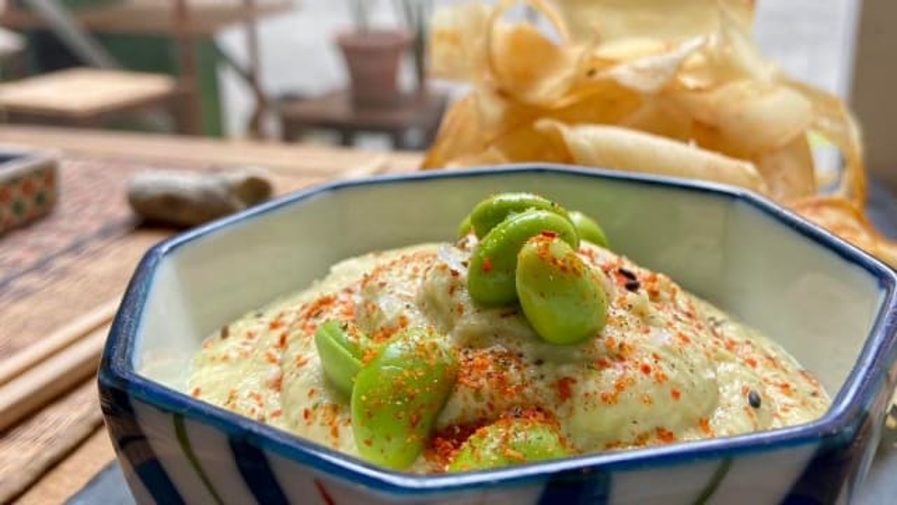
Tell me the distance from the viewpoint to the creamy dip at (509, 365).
23.8 cm, roughly.
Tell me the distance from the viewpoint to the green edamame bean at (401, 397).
22.7 cm, roughly.
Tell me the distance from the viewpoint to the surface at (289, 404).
24.6 cm, roughly.
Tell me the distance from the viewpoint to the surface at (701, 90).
34.2 cm, roughly.
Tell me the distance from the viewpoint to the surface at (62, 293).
33.7 cm, roughly.
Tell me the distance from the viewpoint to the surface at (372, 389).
22.8 cm, roughly.
